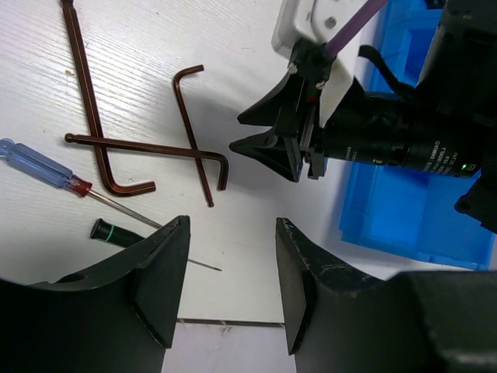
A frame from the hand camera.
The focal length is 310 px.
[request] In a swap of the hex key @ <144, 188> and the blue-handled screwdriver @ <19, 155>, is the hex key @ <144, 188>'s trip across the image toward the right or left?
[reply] left
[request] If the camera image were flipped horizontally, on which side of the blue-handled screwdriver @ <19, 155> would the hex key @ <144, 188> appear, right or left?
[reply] left
